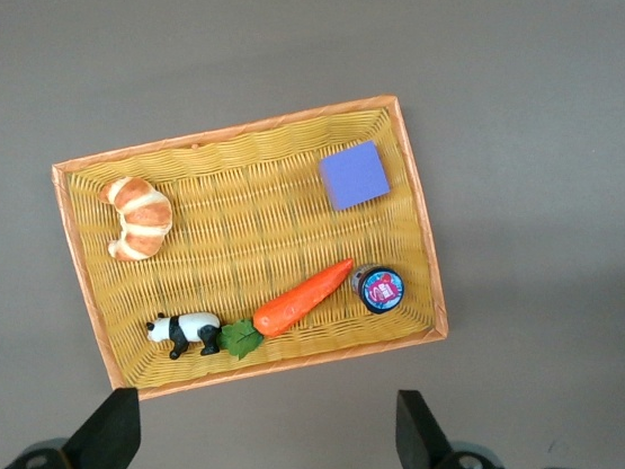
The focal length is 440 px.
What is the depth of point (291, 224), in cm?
54.5
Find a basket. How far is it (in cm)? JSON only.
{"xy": [258, 228], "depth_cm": 54.6}
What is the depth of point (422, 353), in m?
0.564
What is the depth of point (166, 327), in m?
0.528
